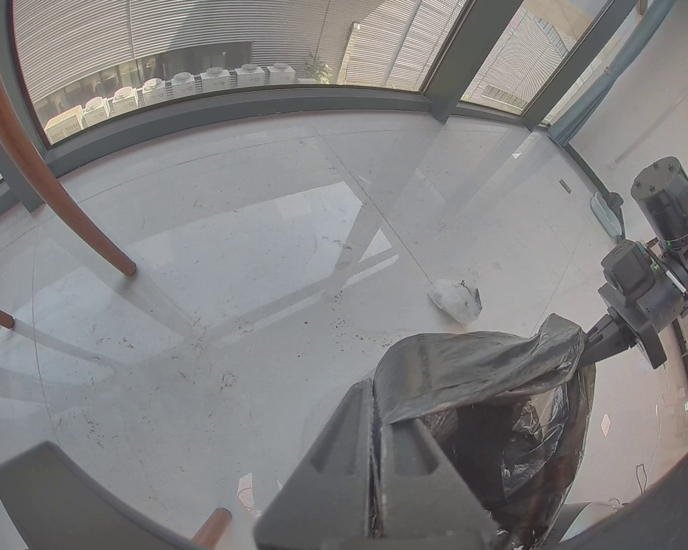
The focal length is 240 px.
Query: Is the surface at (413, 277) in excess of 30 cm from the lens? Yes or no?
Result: Yes
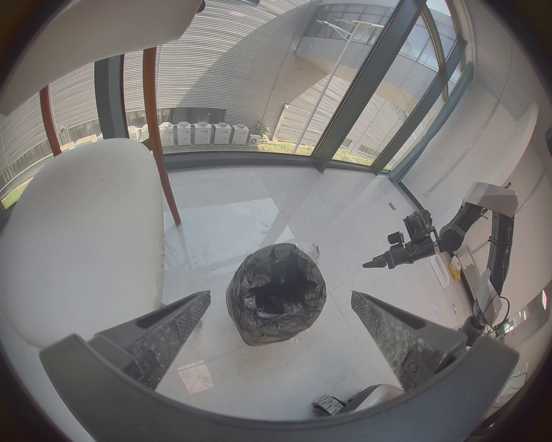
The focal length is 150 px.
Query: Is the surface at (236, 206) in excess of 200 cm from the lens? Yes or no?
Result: No
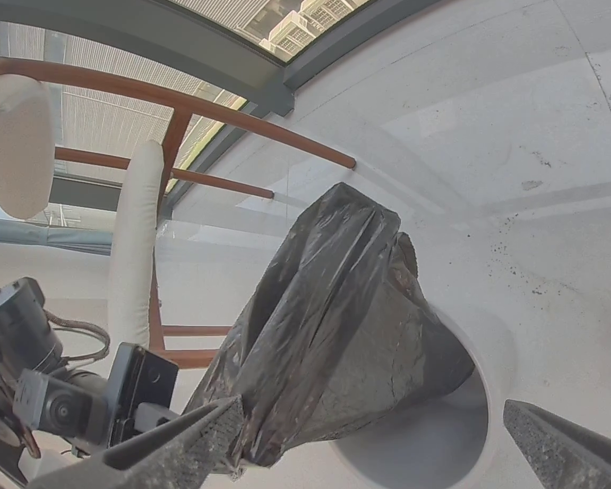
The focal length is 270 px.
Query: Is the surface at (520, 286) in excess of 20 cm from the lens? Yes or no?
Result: Yes
